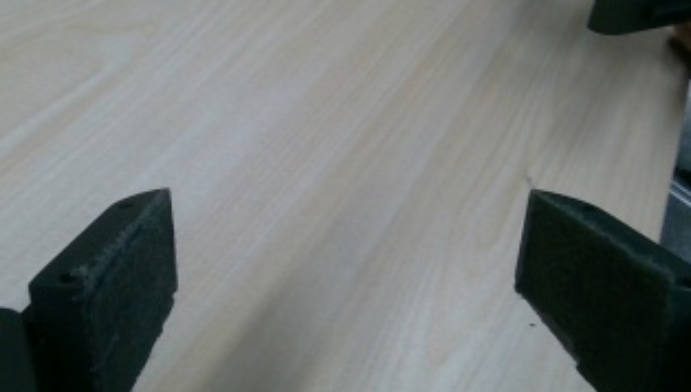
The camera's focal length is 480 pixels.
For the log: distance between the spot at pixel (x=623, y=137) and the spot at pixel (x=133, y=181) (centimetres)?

about 24.0 centimeters

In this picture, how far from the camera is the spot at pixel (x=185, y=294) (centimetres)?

about 14.9 centimeters

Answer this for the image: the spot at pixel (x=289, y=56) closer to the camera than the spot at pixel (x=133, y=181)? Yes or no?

no

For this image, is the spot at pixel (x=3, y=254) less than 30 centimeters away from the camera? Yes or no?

yes

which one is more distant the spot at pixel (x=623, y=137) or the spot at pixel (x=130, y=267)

the spot at pixel (x=623, y=137)

